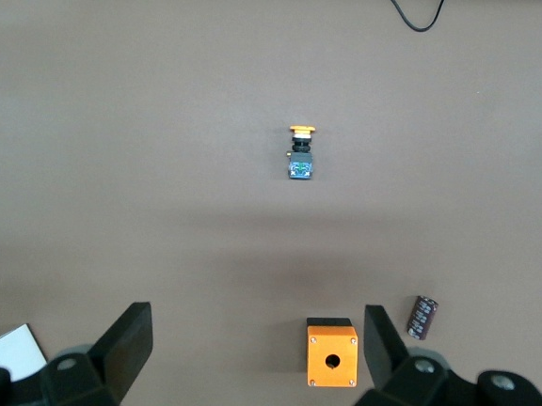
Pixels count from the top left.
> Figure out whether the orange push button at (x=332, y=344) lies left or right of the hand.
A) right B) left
A
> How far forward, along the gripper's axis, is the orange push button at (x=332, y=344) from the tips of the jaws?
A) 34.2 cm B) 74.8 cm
A
